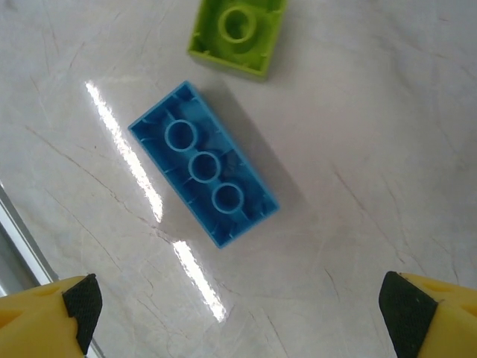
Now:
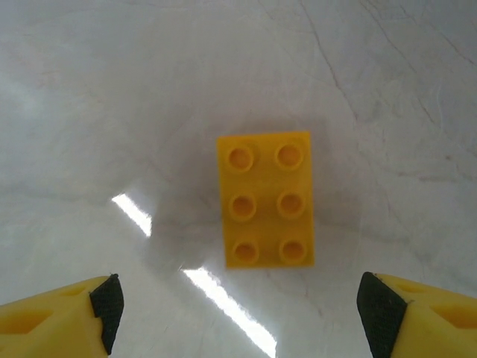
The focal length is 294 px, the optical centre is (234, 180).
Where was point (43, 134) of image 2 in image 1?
out of view
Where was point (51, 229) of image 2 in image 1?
out of view
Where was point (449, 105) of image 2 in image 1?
out of view
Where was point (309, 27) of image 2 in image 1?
out of view
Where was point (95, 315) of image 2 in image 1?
on the gripper
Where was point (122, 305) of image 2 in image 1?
on the gripper
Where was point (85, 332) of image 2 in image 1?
on the gripper
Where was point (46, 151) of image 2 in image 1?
out of view
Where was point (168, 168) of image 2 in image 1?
out of view
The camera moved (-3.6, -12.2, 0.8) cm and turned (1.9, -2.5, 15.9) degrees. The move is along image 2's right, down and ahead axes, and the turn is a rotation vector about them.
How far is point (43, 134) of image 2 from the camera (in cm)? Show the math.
Same point in image 1: out of view, so can't triangulate
Estimated depth ≈ 12.4 cm
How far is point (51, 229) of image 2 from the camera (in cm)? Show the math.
Same point in image 1: out of view, so can't triangulate
Estimated depth ≈ 12.9 cm
